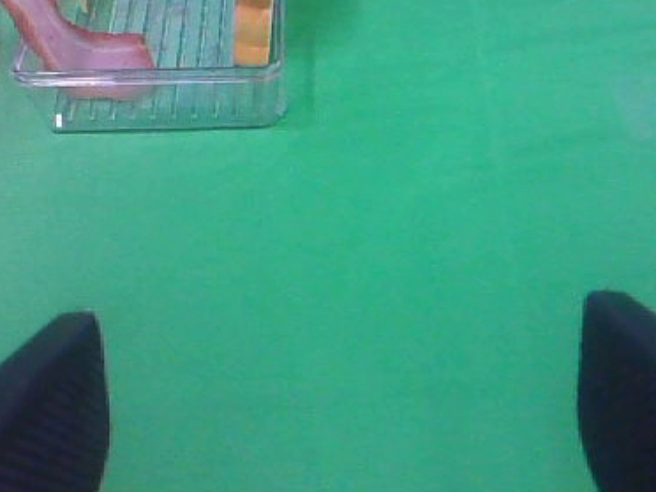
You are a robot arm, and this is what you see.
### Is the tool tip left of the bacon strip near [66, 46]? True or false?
False

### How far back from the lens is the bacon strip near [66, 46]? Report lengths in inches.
18.9 inches

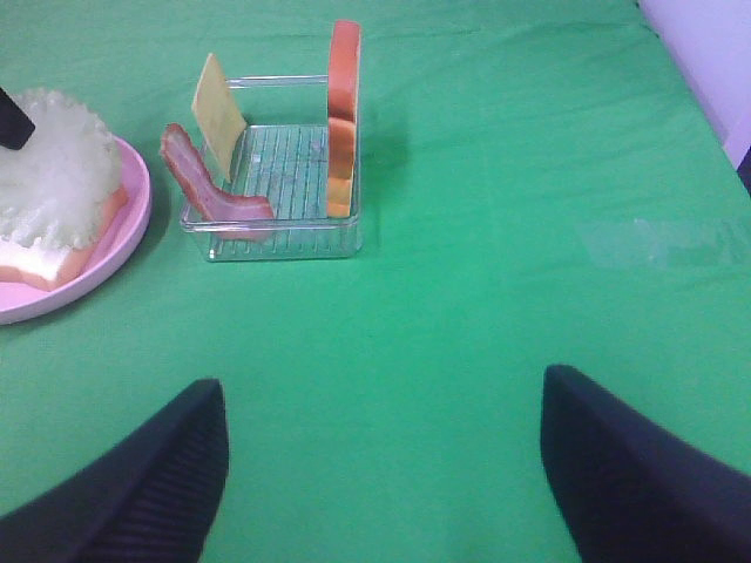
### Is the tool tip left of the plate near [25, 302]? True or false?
False

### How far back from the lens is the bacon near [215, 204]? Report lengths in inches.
19.0 inches

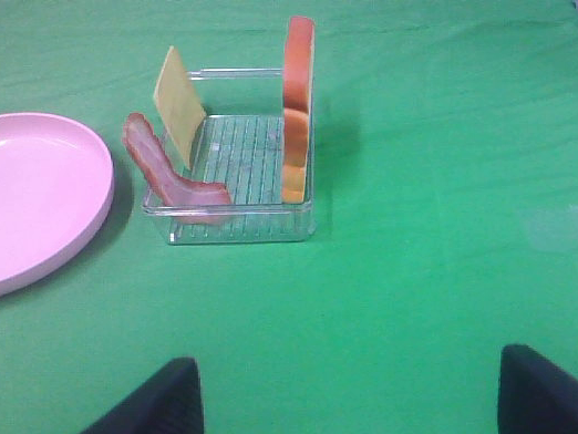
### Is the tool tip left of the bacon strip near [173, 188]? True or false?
False

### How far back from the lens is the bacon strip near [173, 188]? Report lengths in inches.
18.6 inches

